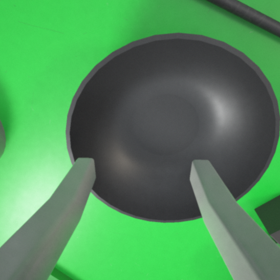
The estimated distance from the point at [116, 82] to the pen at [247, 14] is 10.5 centimeters.
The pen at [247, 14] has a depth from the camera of 14.2 centimeters.
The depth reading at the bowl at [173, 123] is 18.6 centimeters.
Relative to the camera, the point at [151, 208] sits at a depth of 19.3 centimeters.
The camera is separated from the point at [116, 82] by 15.6 centimeters.
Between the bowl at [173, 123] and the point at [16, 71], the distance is 14.4 centimeters.
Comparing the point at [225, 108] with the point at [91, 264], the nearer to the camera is the point at [225, 108].
